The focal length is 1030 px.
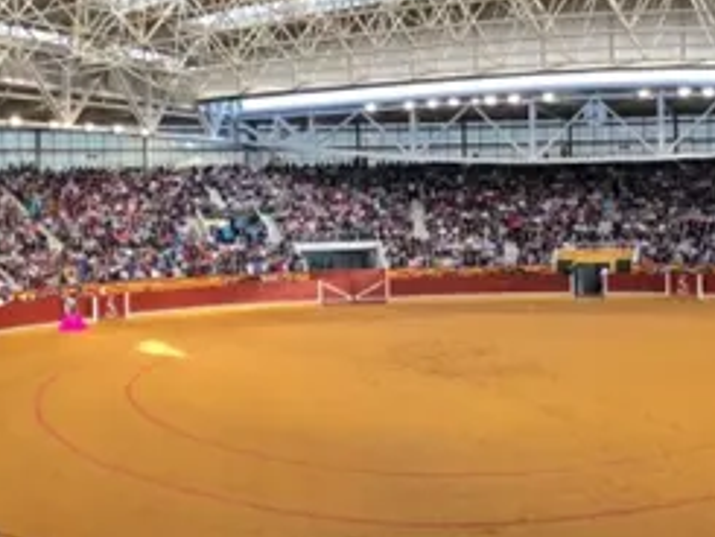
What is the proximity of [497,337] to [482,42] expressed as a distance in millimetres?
15490

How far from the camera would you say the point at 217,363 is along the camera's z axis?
103 feet

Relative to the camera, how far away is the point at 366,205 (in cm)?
5834

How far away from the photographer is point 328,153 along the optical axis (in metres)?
60.0

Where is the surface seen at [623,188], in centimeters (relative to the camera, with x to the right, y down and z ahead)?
(1521, -458, 5725)

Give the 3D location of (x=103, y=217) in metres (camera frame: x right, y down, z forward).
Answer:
(-12.65, -2.64, 54.73)

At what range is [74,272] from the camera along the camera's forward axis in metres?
48.3

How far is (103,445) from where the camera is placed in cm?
2167

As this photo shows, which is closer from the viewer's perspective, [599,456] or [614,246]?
[599,456]

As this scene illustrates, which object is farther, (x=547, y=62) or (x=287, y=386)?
(x=547, y=62)

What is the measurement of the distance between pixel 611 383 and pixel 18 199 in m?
37.1

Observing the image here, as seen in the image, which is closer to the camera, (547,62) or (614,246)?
(547,62)

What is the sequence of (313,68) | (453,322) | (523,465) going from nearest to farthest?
1. (523,465)
2. (453,322)
3. (313,68)

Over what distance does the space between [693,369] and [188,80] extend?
107ft

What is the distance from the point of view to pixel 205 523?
16234mm

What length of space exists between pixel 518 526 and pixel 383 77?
33816 millimetres

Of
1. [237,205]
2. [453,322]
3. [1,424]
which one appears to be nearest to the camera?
[1,424]

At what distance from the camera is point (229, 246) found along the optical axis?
55.4 meters

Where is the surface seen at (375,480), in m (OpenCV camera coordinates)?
(0.35, 3.67, 18.12)

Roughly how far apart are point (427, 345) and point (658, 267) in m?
20.9

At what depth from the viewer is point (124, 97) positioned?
48873 mm

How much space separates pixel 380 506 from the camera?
656 inches

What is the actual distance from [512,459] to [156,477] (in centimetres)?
636
